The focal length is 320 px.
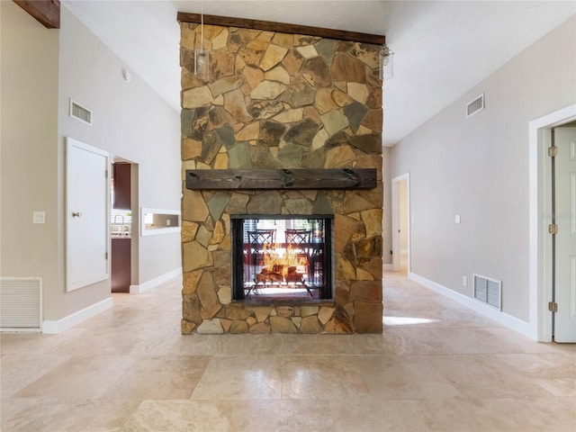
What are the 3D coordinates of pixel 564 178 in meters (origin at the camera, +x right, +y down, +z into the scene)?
(2.48, -0.33, 2.88)

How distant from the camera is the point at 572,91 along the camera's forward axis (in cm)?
258

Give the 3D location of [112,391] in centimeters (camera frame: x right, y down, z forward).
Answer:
(-112, 111, 205)

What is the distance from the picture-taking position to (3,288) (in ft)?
10.4

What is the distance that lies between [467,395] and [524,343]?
4.26ft

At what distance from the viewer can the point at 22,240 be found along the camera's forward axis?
3170 millimetres

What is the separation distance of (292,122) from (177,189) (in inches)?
158

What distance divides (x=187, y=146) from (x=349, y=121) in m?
1.56

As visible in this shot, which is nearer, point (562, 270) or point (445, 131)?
point (562, 270)

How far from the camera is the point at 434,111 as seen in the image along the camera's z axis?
4.81 m

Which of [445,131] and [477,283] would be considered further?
[445,131]

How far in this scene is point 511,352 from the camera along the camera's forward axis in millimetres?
2654

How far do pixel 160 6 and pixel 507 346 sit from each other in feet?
14.3

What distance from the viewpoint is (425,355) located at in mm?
2594

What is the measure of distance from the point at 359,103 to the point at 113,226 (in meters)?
4.12

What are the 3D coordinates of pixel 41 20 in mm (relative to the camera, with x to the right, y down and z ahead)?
(-2313, -1839, 3027)

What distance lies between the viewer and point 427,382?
2152 millimetres

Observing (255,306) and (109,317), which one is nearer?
(255,306)

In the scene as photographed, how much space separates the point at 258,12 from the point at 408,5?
1281 mm

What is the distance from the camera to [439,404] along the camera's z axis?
190 centimetres

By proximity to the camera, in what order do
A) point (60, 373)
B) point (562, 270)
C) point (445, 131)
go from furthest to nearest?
point (445, 131), point (562, 270), point (60, 373)

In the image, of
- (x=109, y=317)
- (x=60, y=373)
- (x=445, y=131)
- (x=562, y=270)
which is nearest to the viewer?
(x=60, y=373)

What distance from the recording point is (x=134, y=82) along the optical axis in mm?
4672
